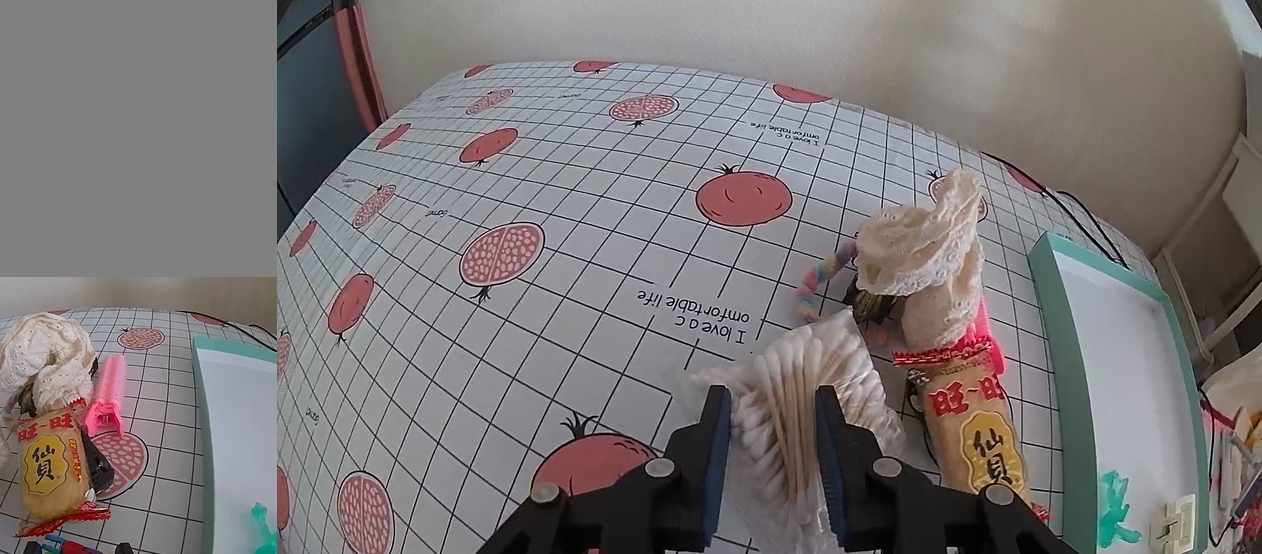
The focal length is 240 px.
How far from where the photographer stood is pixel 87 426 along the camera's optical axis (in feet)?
0.657

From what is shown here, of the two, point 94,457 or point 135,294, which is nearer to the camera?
point 94,457

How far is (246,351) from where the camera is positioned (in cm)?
28.3

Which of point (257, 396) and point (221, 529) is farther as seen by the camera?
point (257, 396)

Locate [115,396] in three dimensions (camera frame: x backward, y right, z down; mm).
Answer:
(-215, -20, -16)

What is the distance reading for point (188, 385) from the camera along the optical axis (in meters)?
0.267

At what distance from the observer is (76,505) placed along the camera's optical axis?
118 mm

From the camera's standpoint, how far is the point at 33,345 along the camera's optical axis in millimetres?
163

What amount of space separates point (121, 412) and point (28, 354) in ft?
0.347

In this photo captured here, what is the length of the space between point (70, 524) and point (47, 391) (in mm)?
101

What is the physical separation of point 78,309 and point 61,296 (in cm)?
10.3

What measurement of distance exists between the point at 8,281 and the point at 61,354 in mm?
449

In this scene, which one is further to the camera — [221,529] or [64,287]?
[64,287]

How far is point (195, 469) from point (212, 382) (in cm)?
11.5

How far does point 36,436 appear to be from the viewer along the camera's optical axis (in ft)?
0.483

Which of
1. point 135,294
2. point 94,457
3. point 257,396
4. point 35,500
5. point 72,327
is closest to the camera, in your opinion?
point 35,500

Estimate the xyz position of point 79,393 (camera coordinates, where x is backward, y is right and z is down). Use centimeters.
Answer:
(-21.0, -5.0, -2.1)

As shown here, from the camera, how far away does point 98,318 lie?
402 mm

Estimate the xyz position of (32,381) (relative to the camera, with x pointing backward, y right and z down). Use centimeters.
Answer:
(-18.5, -8.3, -3.1)

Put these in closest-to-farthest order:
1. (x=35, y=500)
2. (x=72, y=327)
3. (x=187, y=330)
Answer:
(x=35, y=500)
(x=72, y=327)
(x=187, y=330)

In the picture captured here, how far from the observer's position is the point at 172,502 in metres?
0.171

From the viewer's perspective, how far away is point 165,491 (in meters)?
0.178

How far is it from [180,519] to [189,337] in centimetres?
27.4
